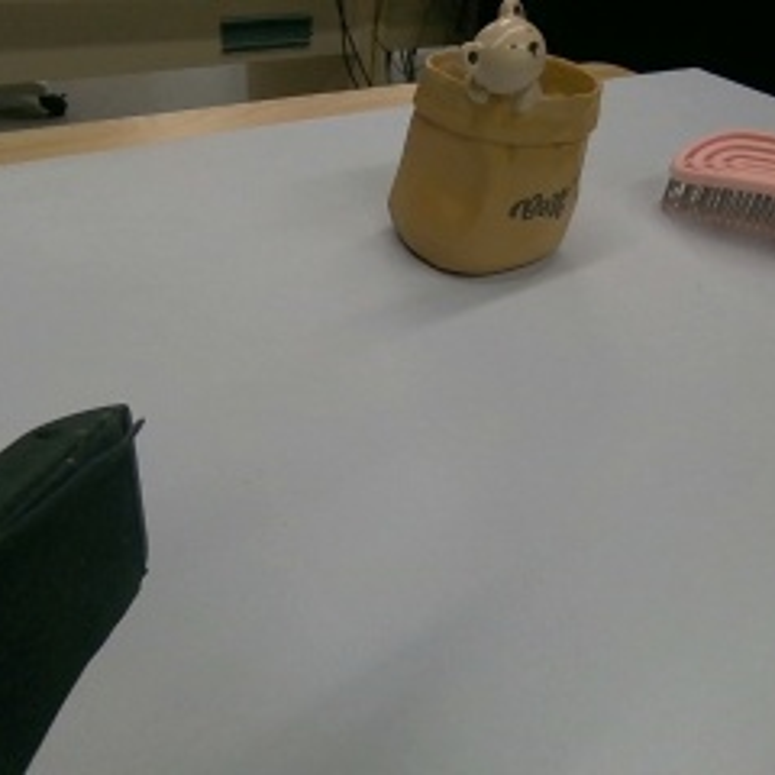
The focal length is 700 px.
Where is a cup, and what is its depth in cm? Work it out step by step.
Location: (495, 153)
Edge pixels: (410, 118), (582, 163)
Apparent size = sqrt((582 - 410)^2 + (163 - 118)^2) = 178 px
Physical size ≈ 7.5 cm
Distance = focal length * physical size / apparent size = 700 * 7.5 / 178 = 29.5 cm
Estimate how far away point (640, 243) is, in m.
0.355
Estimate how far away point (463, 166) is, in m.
0.280
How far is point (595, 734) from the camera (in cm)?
15.8
